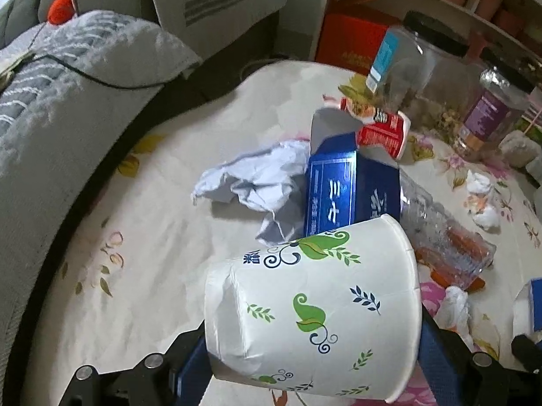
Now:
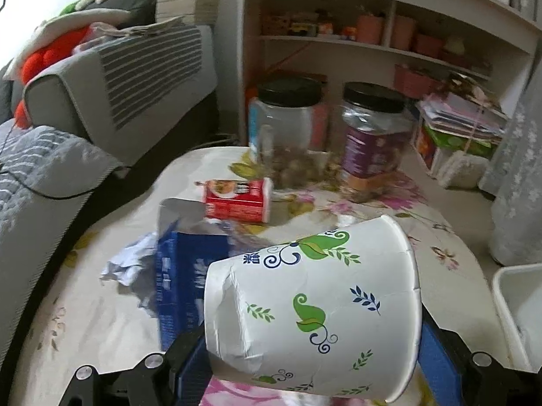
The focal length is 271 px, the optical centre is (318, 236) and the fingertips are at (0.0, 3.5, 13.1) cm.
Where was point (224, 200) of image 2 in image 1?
[361, 124]
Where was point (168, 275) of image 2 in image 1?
[326, 202]
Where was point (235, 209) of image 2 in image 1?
[370, 137]
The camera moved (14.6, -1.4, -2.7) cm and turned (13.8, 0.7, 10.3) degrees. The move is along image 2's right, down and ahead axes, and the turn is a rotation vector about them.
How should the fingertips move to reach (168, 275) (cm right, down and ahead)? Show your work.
In image 1: (326, 202)
Lens distortion: too large to triangulate
Estimated depth ≈ 21.4 cm
Right of the camera ≈ -13.6 cm
Down from the camera ≈ 3.5 cm
From the fingertips = (right, down, depth) − fingertips = (-13.6, 3.5, 21.4) − (0.0, 3.5, 13.1) = (-13.6, 0.0, 8.3) cm
Between the fingers? no
